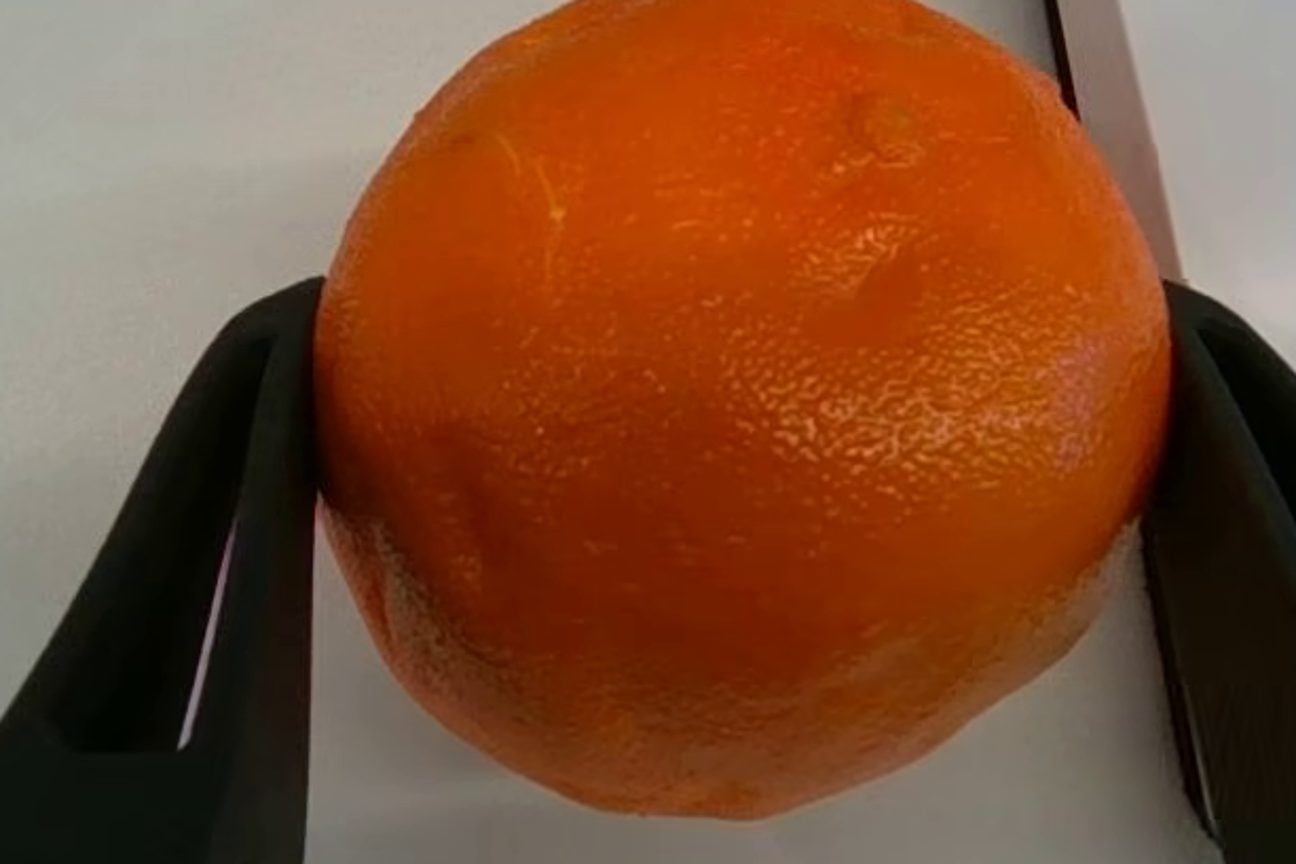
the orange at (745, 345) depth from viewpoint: 89 mm
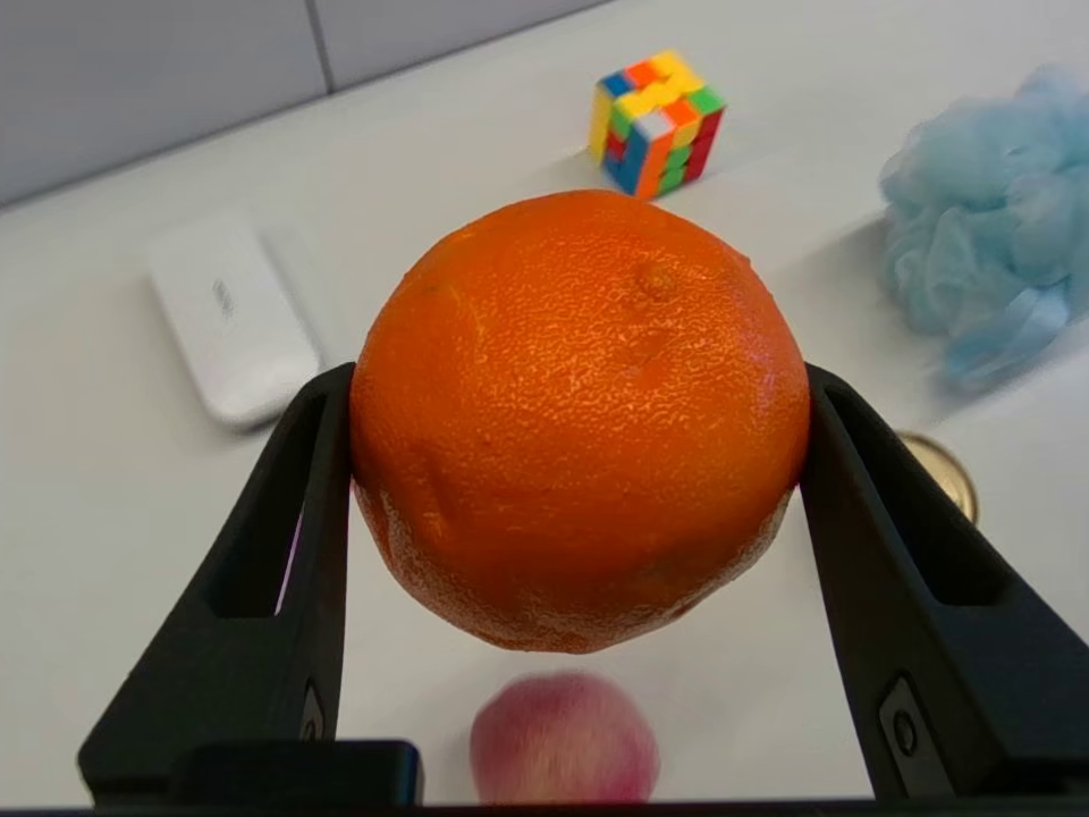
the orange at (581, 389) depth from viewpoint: 90 mm
